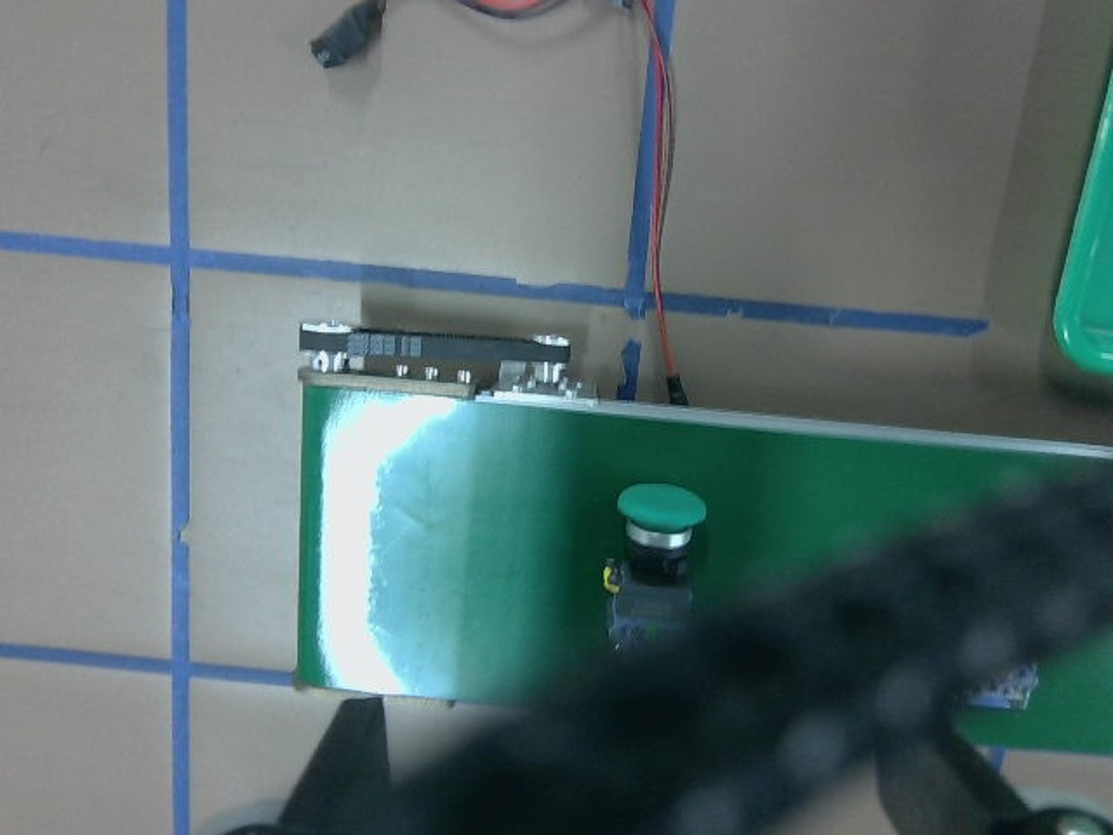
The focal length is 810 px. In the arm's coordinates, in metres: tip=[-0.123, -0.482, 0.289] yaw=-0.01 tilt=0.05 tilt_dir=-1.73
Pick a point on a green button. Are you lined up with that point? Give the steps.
Green button: pixel (663, 508)
Where the gripper would land: (620, 679)
Offset right in the picture ~ 0.029 m
Offset up in the picture ~ -0.015 m (as if seen from straight overhead; perspective puts the point's pixel above the landing spot)
Picture right, in the arm's axes = (cos(yaw), sin(yaw)) = (cos(-0.01), sin(-0.01)) = (1.000, -0.010)
Picture up, in the arm's axes = (-sin(yaw), cos(yaw)) = (0.010, 1.000)
Move = offset right * picture right + offset up * picture up = 0.029 * (1.000, -0.010) + (-0.015) * (0.010, 1.000) = (0.029, -0.015) m
New position = tip + move = (-0.123, -0.482) + (0.029, -0.015) = (-0.094, -0.497) m
Length of the move = sqrt(0.029**2 + (-0.015)**2) = 0.033 m
Lined up (within 0.02 m)? 0.033 >= 0.02, so no
